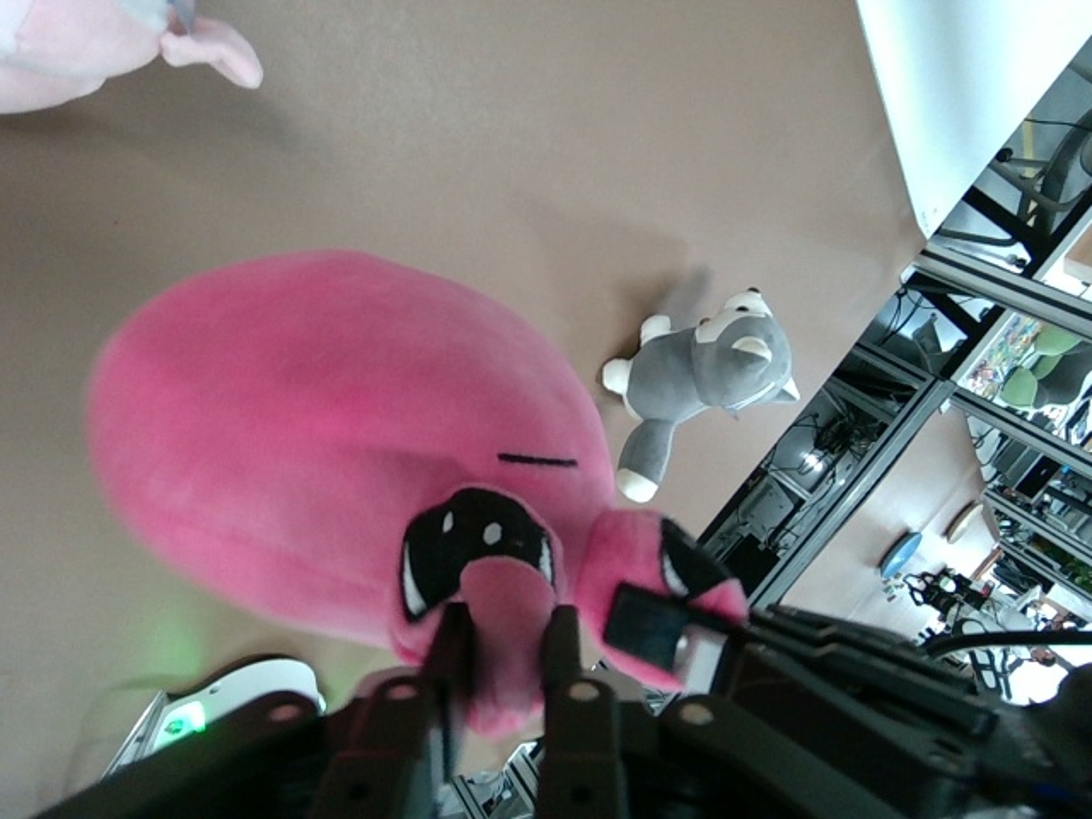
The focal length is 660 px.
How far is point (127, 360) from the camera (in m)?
0.21
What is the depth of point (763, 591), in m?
1.75
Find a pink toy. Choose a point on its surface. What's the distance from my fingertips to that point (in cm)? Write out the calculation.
Where the fingertips would meet: at (509, 666), depth ≈ 16.4 cm
Pink toy: at (343, 439), depth ≈ 20.7 cm
Ahead = object depth - fingertip depth = 20.7 - 16.4 = 4.3 cm
Right of the fingertips ≈ -5.5 cm
Down from the fingertips ≈ -5.5 cm
Total distance = sqrt(ahead^2 + right^2 + down^2) = sqrt(4.3^2 + (-5.5)^2 + (-5.5)^2) = 8.9 cm
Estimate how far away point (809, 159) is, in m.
0.79
